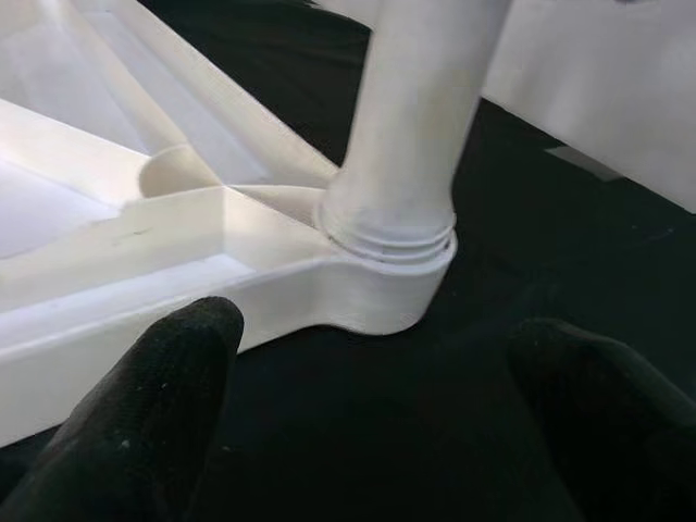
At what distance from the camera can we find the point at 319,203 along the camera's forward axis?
0.180 metres

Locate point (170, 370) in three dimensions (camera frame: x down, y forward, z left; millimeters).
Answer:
(17, 68, 28)

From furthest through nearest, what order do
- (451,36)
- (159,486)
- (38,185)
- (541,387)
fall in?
(38,185), (451,36), (541,387), (159,486)

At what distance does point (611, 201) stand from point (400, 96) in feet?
0.930

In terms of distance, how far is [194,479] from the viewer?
7.0 centimetres

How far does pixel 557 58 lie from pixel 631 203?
0.483ft

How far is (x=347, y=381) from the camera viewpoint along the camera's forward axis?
0.178 meters

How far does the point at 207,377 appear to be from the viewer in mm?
76

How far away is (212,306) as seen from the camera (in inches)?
3.58

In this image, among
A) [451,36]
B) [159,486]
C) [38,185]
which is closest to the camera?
[159,486]

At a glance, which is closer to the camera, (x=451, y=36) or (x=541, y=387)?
(x=541, y=387)

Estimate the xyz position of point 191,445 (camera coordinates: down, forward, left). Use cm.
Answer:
(2.9, 6.9, 2.5)

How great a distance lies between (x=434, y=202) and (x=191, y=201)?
95mm

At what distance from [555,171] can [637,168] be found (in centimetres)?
6.6

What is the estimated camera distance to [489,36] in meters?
0.128

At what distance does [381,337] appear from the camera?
0.649 ft

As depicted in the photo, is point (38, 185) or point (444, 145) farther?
point (38, 185)

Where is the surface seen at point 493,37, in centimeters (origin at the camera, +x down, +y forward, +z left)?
(-6.6, 13.0, -4.2)

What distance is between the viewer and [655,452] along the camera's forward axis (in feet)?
0.205

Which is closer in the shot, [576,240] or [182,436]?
[182,436]

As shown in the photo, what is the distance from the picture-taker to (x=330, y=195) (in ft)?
0.569

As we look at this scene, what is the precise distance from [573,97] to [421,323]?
11.79 inches

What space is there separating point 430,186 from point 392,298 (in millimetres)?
49
